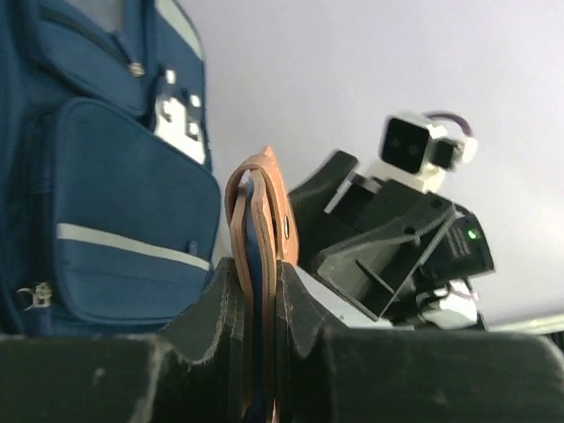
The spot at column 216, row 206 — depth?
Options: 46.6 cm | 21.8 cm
46.6 cm
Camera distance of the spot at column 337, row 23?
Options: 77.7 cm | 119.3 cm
77.7 cm
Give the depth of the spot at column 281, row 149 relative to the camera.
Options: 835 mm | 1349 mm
835 mm
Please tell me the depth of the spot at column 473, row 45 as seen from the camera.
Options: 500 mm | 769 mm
769 mm
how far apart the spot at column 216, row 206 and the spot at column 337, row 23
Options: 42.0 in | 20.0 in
20.0 in
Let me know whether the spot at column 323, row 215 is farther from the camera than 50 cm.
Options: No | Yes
No
